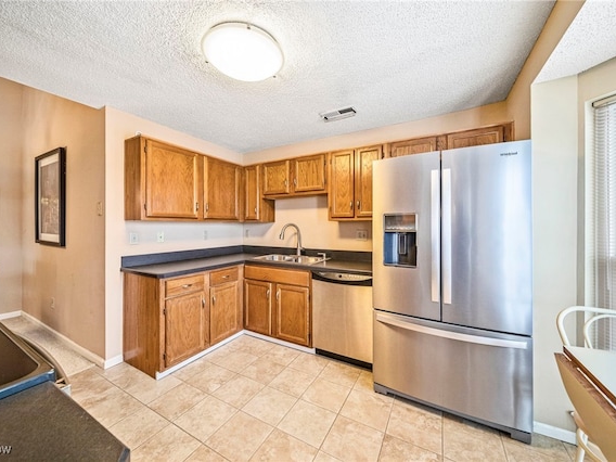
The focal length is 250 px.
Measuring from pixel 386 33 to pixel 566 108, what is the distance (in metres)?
1.20

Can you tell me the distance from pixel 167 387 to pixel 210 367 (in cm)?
39

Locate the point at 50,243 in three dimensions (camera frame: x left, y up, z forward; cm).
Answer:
(301, -15, 284)

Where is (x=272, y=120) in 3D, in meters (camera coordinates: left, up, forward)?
(0.38, 1.16, 2.66)

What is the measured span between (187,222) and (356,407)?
2565 mm

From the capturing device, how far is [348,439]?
160 centimetres

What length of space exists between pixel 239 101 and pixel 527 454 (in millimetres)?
3169

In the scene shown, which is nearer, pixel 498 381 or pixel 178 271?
pixel 498 381

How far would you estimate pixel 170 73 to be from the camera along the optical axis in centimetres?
179

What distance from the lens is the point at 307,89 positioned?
6.73ft

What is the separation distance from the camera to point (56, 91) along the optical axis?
78.6 inches

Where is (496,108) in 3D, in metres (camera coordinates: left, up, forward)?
(-1.69, 1.10, 2.36)

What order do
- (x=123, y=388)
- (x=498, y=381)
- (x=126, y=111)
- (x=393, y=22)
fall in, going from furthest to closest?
(x=126, y=111) → (x=123, y=388) → (x=498, y=381) → (x=393, y=22)

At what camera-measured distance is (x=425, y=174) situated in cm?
185

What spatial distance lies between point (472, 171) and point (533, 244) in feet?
1.88

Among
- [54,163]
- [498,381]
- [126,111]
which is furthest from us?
[54,163]

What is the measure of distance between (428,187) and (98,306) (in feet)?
9.83

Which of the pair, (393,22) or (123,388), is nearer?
(393,22)

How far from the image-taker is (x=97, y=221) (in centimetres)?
228

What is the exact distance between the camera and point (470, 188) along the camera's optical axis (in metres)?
1.72

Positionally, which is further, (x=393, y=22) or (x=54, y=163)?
(x=54, y=163)

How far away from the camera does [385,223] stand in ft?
6.69

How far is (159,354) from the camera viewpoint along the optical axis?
2097 millimetres
